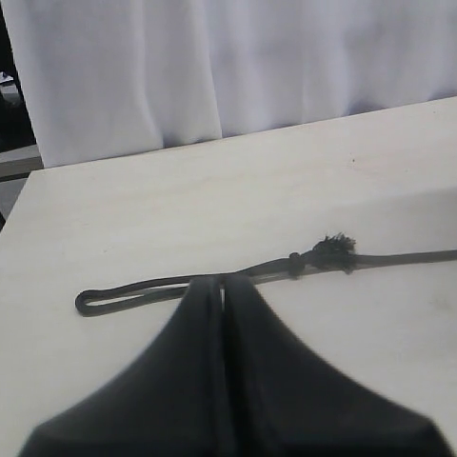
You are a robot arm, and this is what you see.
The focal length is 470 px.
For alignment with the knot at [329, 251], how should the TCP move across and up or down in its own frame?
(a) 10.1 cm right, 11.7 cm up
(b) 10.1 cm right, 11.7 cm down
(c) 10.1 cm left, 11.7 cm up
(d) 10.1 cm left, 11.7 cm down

b

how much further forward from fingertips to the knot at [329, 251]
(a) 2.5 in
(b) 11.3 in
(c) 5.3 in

b

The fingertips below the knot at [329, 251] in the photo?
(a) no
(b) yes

b

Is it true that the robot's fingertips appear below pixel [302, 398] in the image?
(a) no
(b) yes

a

